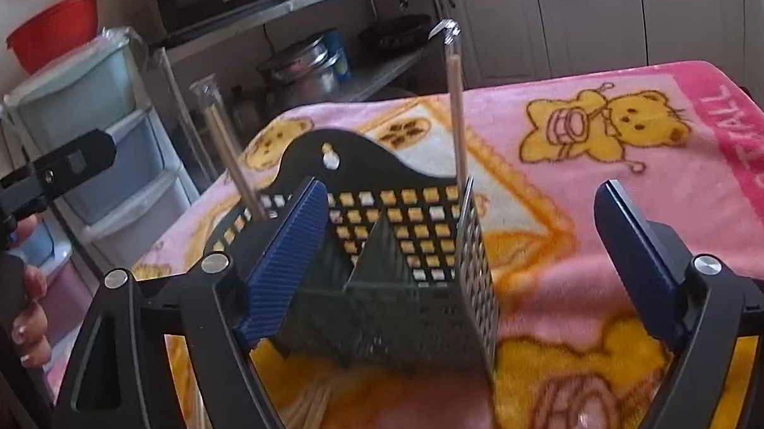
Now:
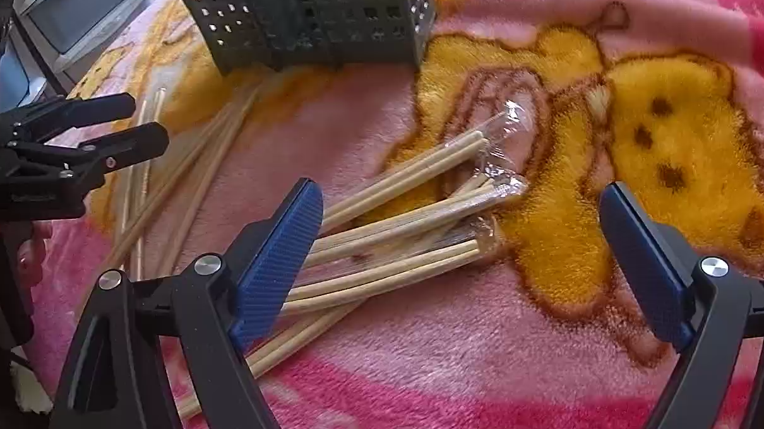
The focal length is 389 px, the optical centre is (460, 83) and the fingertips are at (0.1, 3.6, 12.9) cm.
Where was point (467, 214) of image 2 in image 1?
out of view
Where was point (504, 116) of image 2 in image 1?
out of view
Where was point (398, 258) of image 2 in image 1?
out of view
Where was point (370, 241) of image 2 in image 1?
out of view
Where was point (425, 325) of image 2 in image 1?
out of view
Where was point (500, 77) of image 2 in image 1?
[571, 386]
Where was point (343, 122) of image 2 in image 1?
out of view
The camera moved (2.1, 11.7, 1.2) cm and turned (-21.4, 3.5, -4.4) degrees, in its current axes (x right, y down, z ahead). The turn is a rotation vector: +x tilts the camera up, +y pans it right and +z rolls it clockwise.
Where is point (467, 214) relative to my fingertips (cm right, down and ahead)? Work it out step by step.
In image 1: out of view, so can't triangulate
Estimated depth ≈ 15.4 cm
Right of the camera ≈ 0.3 cm
Down from the camera ≈ 5.4 cm
From the fingertips = (right, down, depth) - fingertips = (0.3, 5.4, 15.4) - (0.1, 3.6, 12.9) = (0.2, 1.8, 2.5) cm
Would the fingertips close on that exact spot? no
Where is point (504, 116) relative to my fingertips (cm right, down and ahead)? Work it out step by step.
In image 1: out of view, so can't triangulate
Estimated depth ≈ 19.7 cm
Right of the camera = (x - centre x) * depth / focal length = (504 - 460) * 19.7 / 389 = 2.2 cm
Down from the camera = (y - centre y) * depth / focal length = (116 - 83) * 19.7 / 389 = 1.7 cm
From the fingertips = (right, down, depth) - fingertips = (2.2, 1.7, 19.7) - (0.1, 3.6, 12.9) = (2.1, -1.9, 6.8) cm
Would the fingertips close on that exact spot? no
